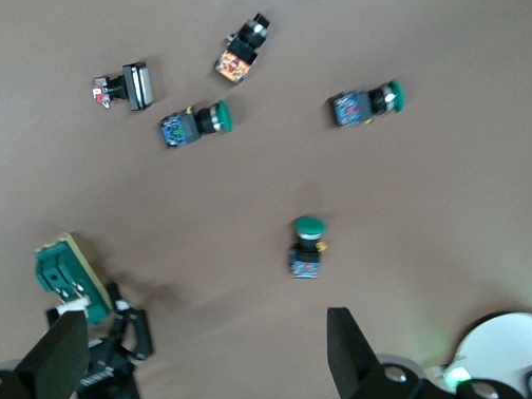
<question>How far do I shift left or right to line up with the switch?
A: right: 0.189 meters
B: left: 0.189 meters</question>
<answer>B</answer>
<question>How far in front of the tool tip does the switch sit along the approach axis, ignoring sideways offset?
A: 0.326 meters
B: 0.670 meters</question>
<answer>A</answer>
